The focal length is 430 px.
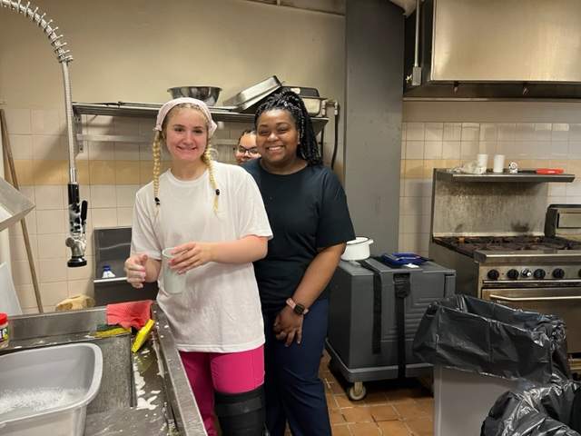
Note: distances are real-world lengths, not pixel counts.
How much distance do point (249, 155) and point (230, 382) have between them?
3.58 feet

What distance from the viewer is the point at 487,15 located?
7.84ft

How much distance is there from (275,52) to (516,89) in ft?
5.33

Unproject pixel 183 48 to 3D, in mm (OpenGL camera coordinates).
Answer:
(-691, 1097, -2787)

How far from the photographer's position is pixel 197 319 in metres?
1.24

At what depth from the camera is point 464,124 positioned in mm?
3107

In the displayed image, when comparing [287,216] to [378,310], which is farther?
[378,310]

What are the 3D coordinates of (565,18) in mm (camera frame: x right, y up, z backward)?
(1556, 1129, -2438)

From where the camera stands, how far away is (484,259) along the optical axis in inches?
91.8

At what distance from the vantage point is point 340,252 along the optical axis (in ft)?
5.30

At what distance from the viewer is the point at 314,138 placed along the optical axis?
1.64 meters

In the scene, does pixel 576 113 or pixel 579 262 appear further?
pixel 576 113

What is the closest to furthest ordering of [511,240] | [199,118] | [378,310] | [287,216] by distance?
[199,118] < [287,216] < [378,310] < [511,240]

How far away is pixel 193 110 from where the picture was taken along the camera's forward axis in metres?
1.18

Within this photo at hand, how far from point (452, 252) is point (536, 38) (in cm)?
131

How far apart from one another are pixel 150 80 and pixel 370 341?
208 cm

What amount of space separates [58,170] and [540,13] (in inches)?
117

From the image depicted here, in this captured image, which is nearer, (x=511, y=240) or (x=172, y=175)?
(x=172, y=175)

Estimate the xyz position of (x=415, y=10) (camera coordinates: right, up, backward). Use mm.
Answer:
(749, 1245, -2582)

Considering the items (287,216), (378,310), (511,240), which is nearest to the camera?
(287,216)

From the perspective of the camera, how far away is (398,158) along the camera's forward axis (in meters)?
2.79

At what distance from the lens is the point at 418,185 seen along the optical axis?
314cm

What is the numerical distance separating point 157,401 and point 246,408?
44 centimetres
